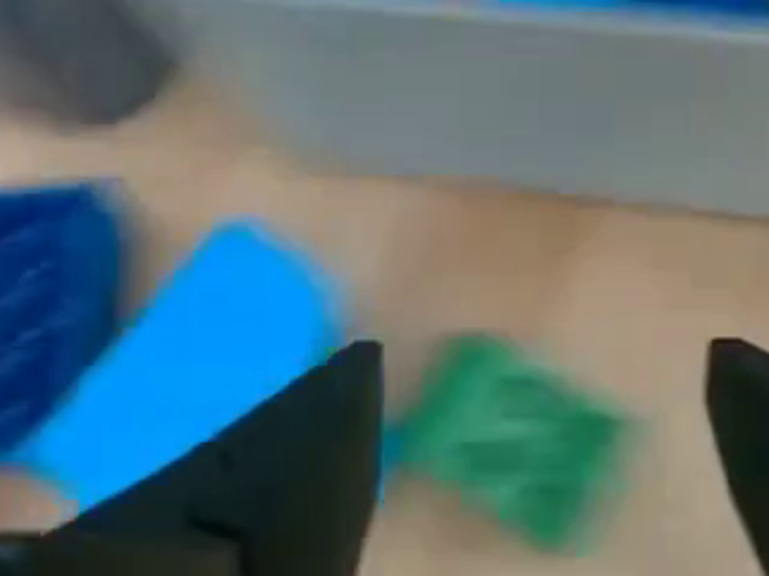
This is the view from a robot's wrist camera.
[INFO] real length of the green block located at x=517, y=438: 1.8 inches.
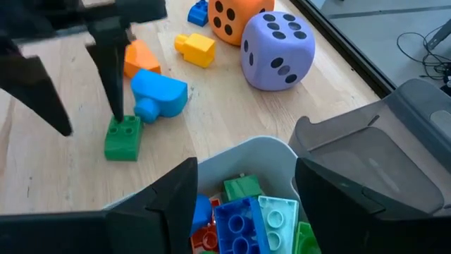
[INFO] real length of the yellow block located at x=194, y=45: 2.3 inches.
